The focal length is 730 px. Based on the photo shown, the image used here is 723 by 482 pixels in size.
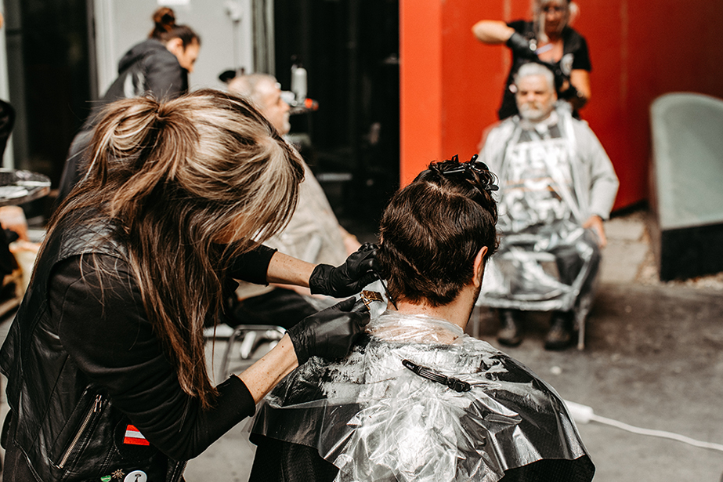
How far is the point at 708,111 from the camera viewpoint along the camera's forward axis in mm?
5183

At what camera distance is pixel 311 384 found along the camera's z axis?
1.42m

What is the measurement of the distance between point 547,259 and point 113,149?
281cm

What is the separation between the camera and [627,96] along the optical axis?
5699 mm

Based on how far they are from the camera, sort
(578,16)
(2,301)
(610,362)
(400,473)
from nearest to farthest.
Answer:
(400,473) < (610,362) < (2,301) < (578,16)

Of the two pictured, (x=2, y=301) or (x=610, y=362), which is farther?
(x=2, y=301)

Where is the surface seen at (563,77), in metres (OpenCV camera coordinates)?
(1.06, -0.86, 3.84)

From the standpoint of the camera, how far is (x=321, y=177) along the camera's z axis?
4.58m

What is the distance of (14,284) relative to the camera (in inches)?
162

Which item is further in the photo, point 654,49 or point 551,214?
point 654,49

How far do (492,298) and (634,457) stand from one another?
122 cm

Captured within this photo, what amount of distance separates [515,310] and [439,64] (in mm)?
1435

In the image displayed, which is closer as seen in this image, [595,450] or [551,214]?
[595,450]

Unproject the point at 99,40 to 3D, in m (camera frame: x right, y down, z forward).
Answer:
(-1.63, -1.25, 4.59)

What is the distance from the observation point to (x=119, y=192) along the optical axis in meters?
1.14

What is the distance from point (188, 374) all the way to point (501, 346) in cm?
276

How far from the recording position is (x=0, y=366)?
1.31m

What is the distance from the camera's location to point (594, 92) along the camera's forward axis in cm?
531

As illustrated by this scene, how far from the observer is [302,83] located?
439 cm

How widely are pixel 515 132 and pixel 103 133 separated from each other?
2.90 metres

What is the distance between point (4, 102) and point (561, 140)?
8.30 ft

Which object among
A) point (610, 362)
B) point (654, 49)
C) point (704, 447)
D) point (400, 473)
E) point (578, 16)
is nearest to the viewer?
point (400, 473)

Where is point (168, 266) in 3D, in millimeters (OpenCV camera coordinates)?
(-303, 40, 1154)
